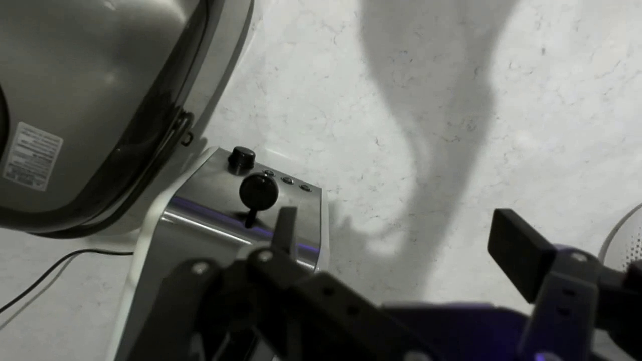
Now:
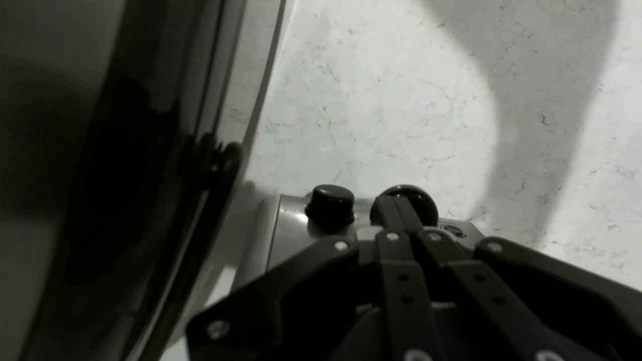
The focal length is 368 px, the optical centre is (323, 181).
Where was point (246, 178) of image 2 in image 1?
[202, 135]
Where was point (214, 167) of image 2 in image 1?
[179, 120]
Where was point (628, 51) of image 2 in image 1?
[425, 115]
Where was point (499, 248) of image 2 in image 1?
on the gripper
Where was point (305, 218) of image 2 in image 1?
[226, 162]
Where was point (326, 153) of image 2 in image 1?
[252, 131]
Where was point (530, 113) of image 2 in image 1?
[370, 136]
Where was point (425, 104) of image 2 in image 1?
[312, 117]
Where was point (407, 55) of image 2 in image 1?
[305, 88]
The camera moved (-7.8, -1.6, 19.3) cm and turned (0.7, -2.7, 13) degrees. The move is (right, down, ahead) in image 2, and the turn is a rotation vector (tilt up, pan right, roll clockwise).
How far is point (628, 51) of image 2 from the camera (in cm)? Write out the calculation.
In image 1: (425, 115)
Lens distortion: small
Corrected for the turn = (425, 115) rotated by (-0.7, 2.7, -13) degrees = (426, 95)
Parallax in x = 426 - 628 = -202 px
Pixels from centre = 426 - 323 = 103 px
Depth = (focal length · move right - pixels from centre · move ahead) / parallax = (368 · (-7.8) - 103 · 19.3) / (-202) = (-2870.4 - 1987.9) / (-202) = -4858.3 / (-202) = 24.1 cm
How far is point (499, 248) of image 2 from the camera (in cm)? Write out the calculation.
In image 1: it moves with the camera, so can't triangulate
Depth by eye ≈ 11.8 cm
